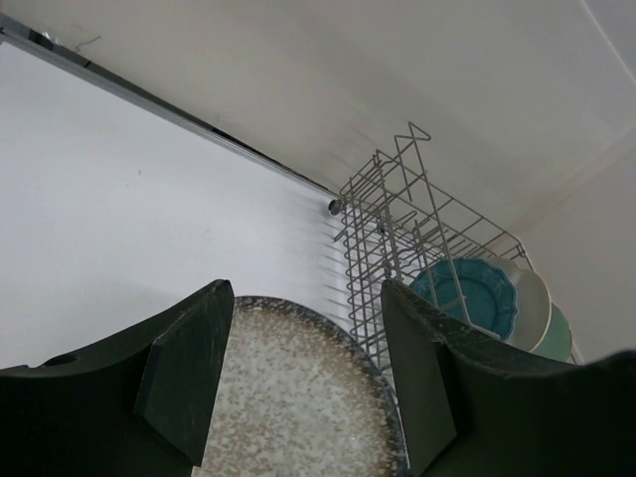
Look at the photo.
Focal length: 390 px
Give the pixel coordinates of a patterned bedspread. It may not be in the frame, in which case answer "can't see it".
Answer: can't see it
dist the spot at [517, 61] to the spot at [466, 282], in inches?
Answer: 16.5 in
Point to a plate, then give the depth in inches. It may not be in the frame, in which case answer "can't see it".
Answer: [288, 397], 13.8 in
